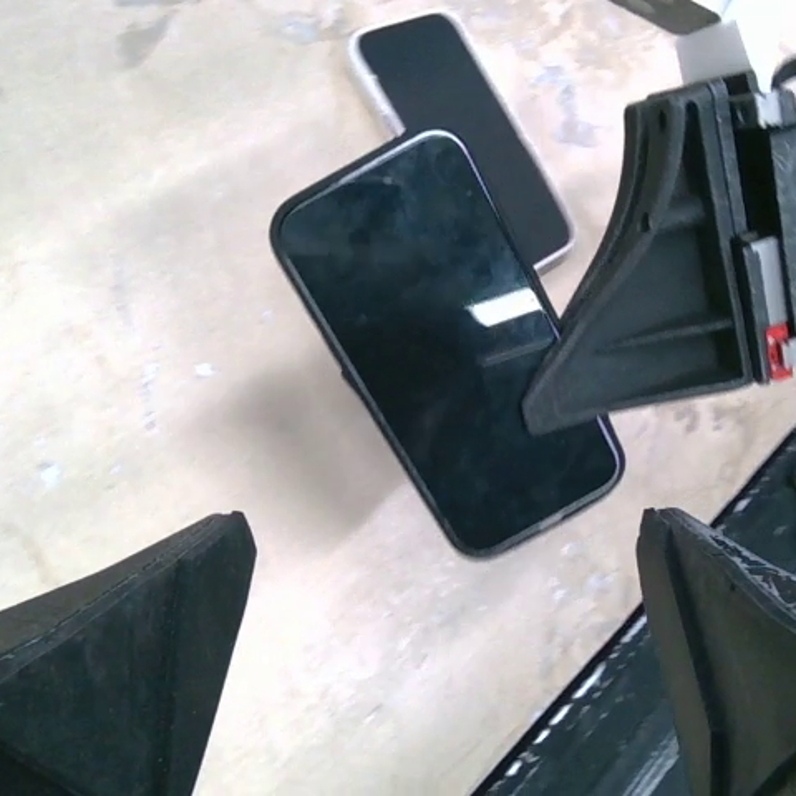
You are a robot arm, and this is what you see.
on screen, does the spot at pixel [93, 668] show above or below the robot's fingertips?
below
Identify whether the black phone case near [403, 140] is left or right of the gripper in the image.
left
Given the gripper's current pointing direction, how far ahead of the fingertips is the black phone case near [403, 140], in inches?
5.4 in
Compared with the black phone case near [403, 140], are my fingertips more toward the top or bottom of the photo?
bottom
